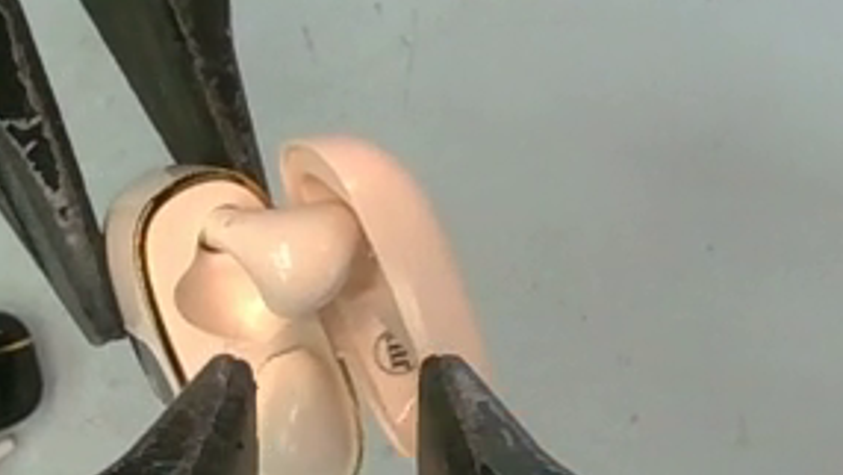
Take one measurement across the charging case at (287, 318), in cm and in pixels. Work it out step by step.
Physical size ≈ 4.5 cm
Endpoints: (154, 381), (445, 245)
Size in pixels = √((445 − 154)² + (381 − 245)²) = 321 px
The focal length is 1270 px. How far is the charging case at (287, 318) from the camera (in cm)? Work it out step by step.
Distance from the camera = focal length × physical size ÷ size in pixels = 1270 × 4.5 ÷ 321 = 17.8 cm
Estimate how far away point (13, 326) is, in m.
0.47
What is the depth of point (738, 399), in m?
0.65
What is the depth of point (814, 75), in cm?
68.3
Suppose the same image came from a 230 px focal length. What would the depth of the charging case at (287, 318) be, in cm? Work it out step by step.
Distance from the camera = focal length × physical size ÷ size in pixels = 230 × 4.5 ÷ 321 = 3.2 cm
